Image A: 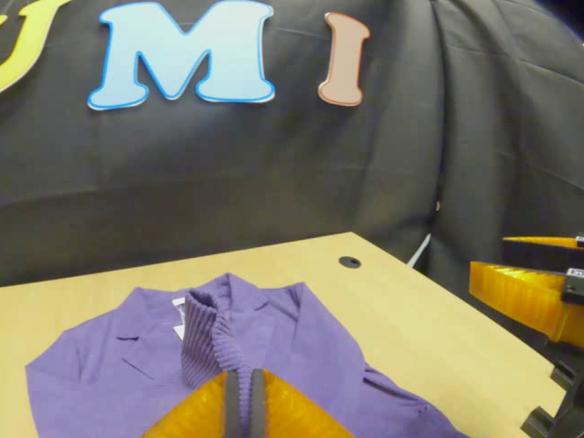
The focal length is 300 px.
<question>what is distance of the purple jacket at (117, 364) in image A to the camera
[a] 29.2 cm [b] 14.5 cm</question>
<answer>a</answer>
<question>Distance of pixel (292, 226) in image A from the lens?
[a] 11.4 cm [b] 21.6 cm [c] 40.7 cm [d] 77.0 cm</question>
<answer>d</answer>
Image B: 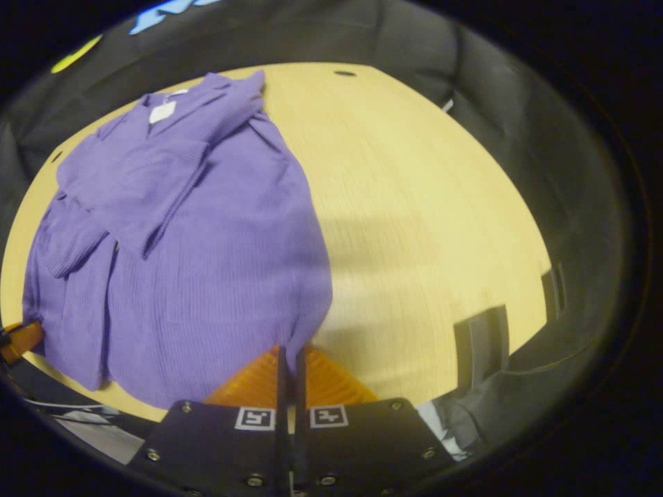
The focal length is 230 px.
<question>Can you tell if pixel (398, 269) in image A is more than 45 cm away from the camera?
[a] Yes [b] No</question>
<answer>a</answer>
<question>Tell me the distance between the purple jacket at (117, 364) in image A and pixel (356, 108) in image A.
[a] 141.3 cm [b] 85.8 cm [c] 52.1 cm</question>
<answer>b</answer>
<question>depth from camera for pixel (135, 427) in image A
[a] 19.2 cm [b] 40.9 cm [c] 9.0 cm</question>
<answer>a</answer>
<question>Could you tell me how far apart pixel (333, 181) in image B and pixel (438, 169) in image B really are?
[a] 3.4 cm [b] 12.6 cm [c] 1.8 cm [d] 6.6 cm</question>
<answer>b</answer>
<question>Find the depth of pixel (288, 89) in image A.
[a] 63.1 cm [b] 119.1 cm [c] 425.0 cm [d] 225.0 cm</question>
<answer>a</answer>
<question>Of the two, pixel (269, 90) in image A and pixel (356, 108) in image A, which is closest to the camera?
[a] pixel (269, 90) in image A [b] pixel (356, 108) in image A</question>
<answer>a</answer>
